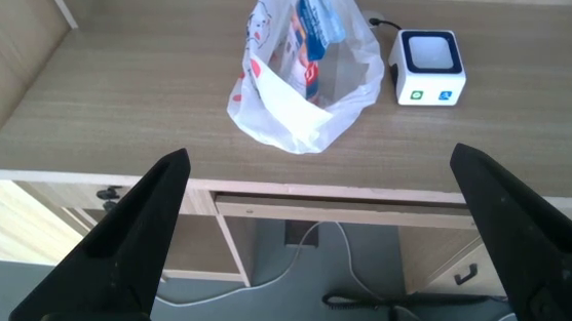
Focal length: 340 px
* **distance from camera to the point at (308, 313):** 98.8 centimetres
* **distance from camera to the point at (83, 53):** 60.1 centimetres
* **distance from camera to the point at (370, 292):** 102.3 centimetres
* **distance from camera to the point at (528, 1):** 69.7 centimetres
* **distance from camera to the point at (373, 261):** 107.8 centimetres
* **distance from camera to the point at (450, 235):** 74.5 centimetres
